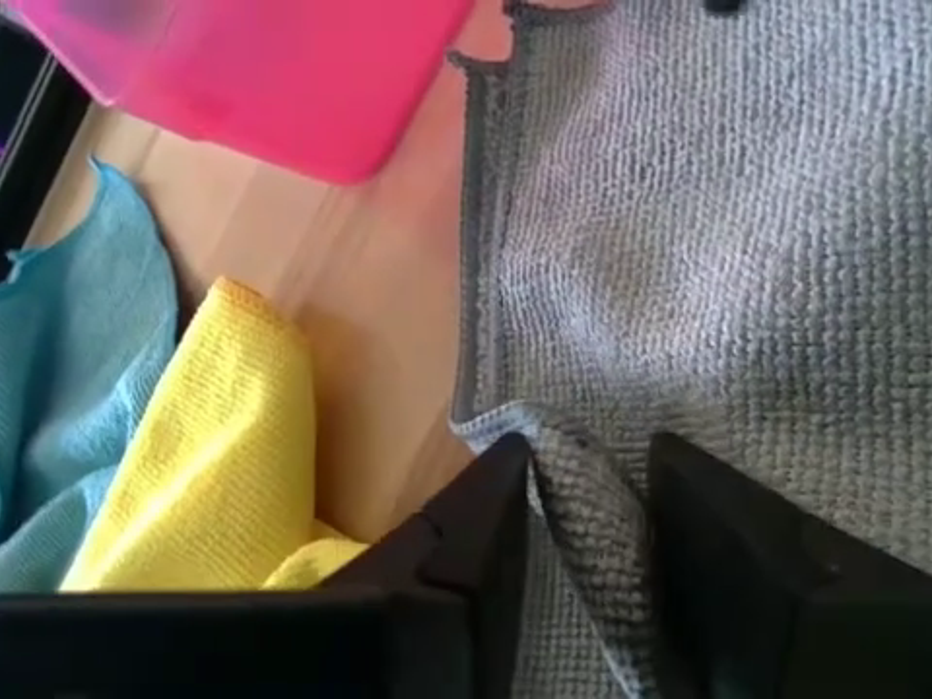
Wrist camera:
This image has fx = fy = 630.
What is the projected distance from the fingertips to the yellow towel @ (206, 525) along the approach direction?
2.0 cm
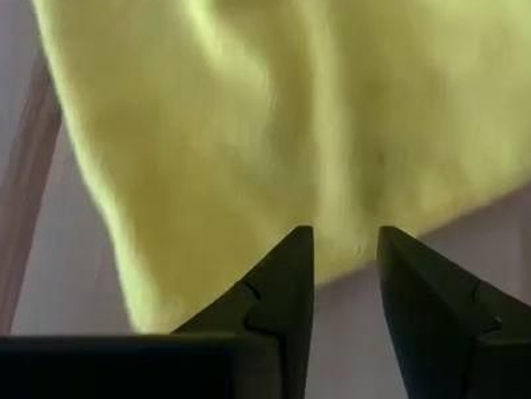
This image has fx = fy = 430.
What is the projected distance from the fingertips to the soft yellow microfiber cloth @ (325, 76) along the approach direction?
6.0 cm
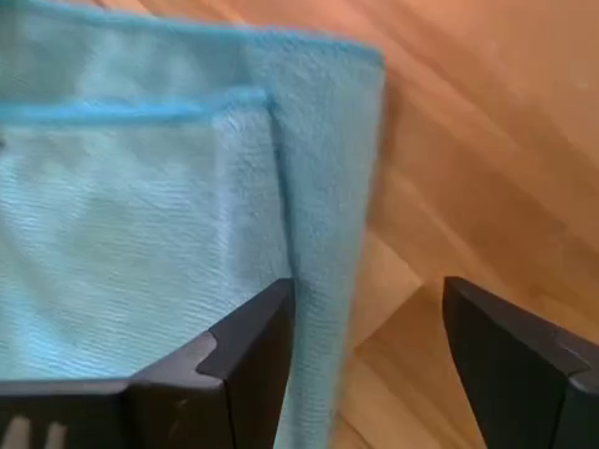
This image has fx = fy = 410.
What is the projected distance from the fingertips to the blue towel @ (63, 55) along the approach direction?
6.7 cm
